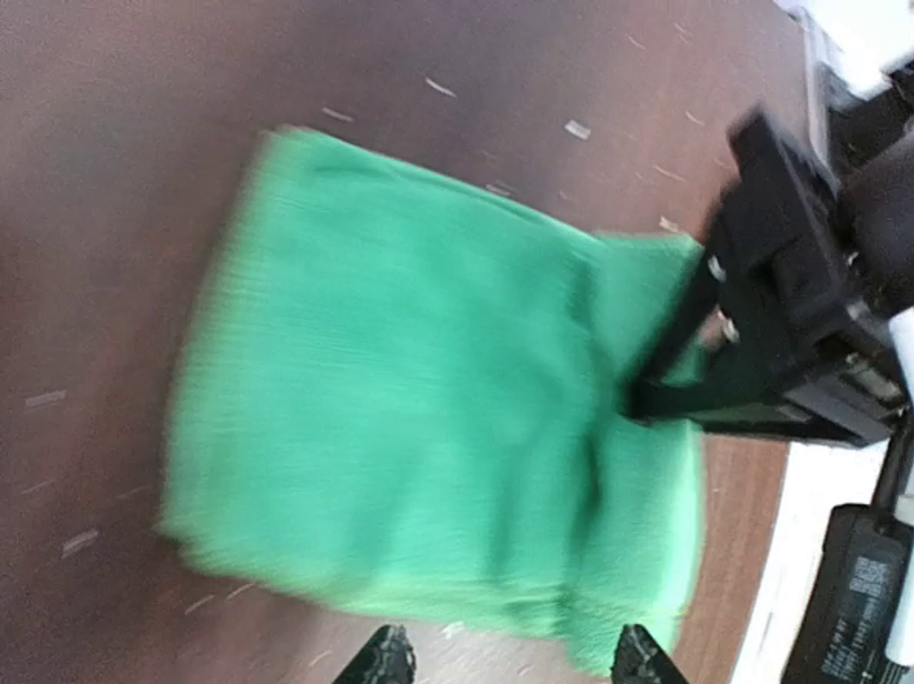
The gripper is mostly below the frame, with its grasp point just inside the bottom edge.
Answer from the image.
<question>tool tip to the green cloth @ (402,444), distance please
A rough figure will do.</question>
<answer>approx 0.08 metres</answer>
